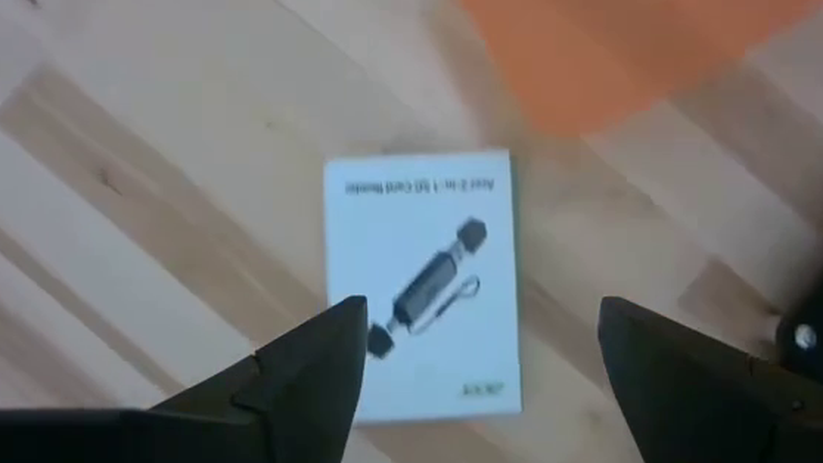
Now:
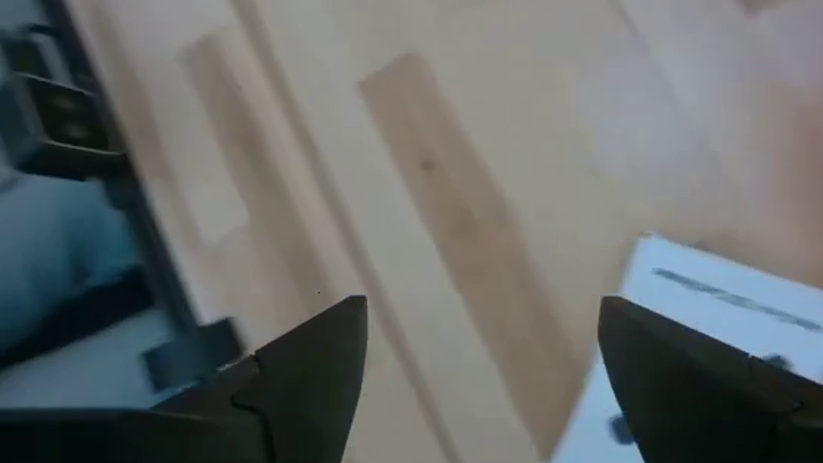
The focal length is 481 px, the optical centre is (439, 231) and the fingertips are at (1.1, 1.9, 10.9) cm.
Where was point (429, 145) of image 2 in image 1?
[100, 153]
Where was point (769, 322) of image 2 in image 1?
[454, 195]
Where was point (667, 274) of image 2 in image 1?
[359, 189]
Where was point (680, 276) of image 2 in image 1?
[369, 184]
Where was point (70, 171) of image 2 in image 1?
out of view
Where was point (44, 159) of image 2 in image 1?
out of view
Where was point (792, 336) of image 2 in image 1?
[478, 201]
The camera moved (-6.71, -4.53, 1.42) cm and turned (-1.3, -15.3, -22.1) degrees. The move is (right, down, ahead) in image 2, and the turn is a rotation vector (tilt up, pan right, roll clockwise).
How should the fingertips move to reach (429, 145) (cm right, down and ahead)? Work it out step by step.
In image 1: (100, 153)
Lens distortion: small
With the camera's turn undone = (100, 153) rotated by (1.3, 15.3, 22.1) degrees = (308, 67)
Disparity in x = 308 - 429 = -121 px
Pixels from centre = 308 - 439 = -131 px
Depth = (focal length * move right - pixels from centre * move ahead) / disparity = (481 * (-6.71) - (-131) * 1.42) / (-121) = (-3227.51 - (-186.02)) / (-121) = -3041.49 / (-121) = 25.1 cm
Right of the camera = (x - centre x) * depth / focal length = (429 - 439) * 25.1 / 481 = -0.5 cm
Down from the camera = (y - centre y) * depth / focal length = (145 - 231) * 25.1 / 481 = -4.5 cm
From the fingertips = (right, down, depth) - fingertips = (-0.5, -4.5, 25.1) - (1.1, 1.9, 10.9) = (-1.6, -6.4, 14.2) cm
Between the fingers? no
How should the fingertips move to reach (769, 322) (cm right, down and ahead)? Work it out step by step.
In image 1: (454, 195)
Lens distortion: small
With the camera's turn undone = (454, 195) rotated by (1.3, 15.3, 22.1) degrees = (599, 216)
Disparity in x = 599 - 769 = -170 px
Pixels from centre = 599 - 439 = 160 px
Depth = (focal length * move right - pixels from centre * move ahead) / disparity = (481 * (-6.71) - 160 * 1.42) / (-170) = (-3227.51 - 227.2) / (-170) = -3454.71 / (-170) = 20.3 cm
Right of the camera = (x - centre x) * depth / focal length = (769 - 439) * 20.3 / 481 = 13.9 cm
Down from the camera = (y - centre y) * depth / focal length = (322 - 231) * 20.3 / 481 = 3.8 cm
From the fingertips = (right, down, depth) - fingertips = (13.9, 3.8, 20.3) - (1.1, 1.9, 10.9) = (12.8, 1.9, 9.4) cm
Between the fingers? no
